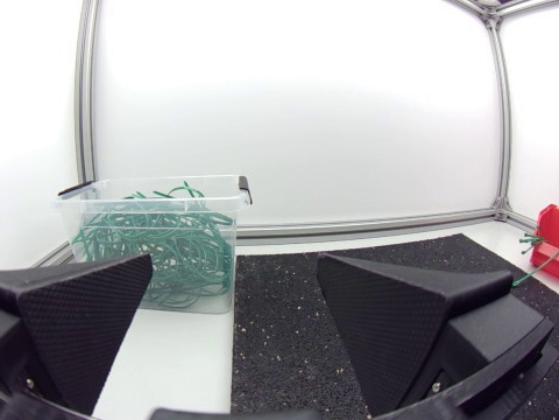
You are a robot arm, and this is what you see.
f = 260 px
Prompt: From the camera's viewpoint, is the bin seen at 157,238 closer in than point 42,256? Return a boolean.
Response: true

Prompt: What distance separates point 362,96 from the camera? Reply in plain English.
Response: I'd say 60.7 cm.

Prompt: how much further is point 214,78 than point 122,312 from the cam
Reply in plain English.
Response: That's about 47.0 cm.

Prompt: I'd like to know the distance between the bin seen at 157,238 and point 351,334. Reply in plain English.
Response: The distance is about 28.1 cm.

